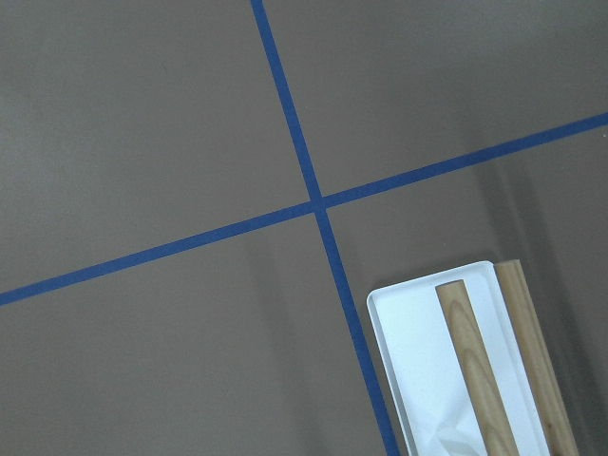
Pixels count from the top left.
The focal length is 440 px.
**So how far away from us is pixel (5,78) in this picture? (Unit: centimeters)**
39.5 cm

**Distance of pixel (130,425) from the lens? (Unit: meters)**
0.358 m

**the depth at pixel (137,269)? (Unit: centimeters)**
37.1 cm

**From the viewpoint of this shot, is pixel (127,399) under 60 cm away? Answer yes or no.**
Yes

